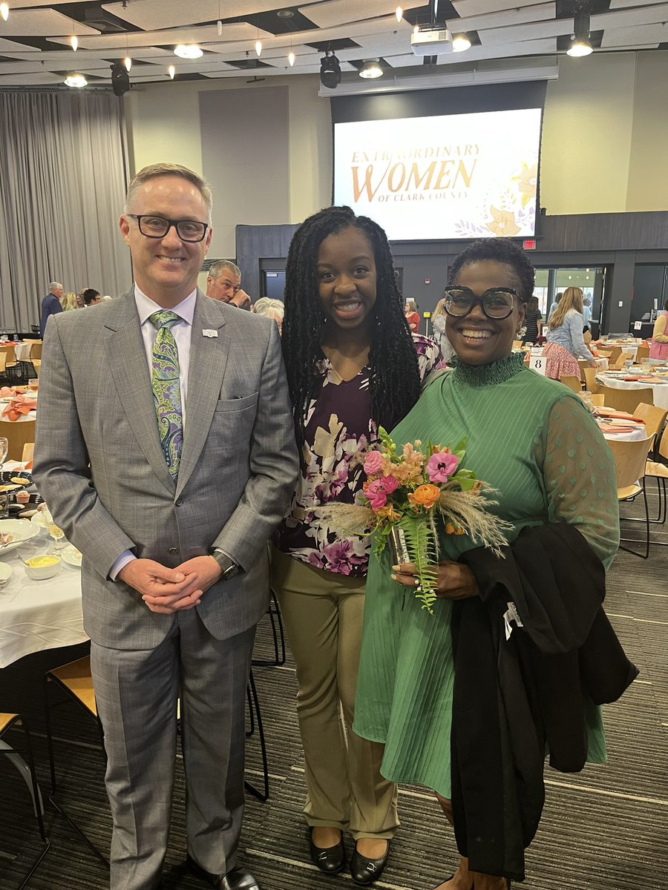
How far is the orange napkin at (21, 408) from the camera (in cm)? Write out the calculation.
Endpoints: (1, 415), (35, 399)
True span ≈ 25.6 cm
Span in the image = √((35 − 1)² + (415 − 399)²) = 38 px
Focal length ≈ 650 px
Depth = focal length × true span / span in the image = 650 × 25.6 / 38 = 437.9 cm
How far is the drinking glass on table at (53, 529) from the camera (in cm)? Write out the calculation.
Endpoints: (43, 504), (61, 548)
True span ≈ 16.5 cm
Span in the image = √((61 − 43)² + (548 − 504)²) = 48 px
Depth = focal length × true span / span in the image = 650 × 16.5 / 48 = 223.4 cm
